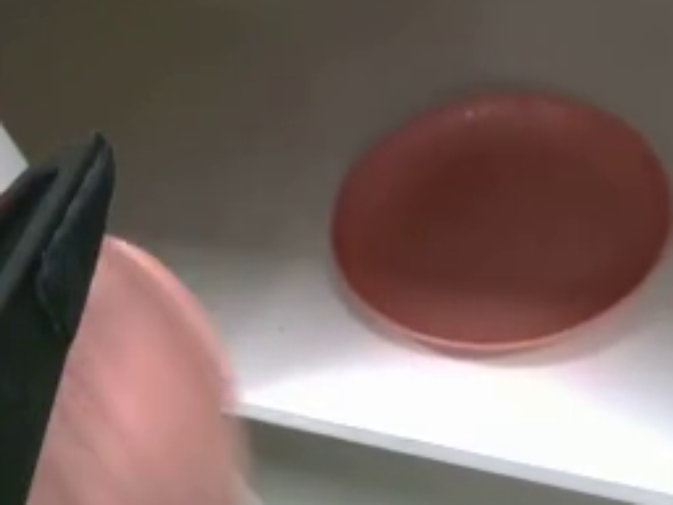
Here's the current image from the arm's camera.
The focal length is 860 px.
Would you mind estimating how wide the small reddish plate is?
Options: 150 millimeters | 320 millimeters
150 millimeters
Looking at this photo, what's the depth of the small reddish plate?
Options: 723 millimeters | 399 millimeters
399 millimeters
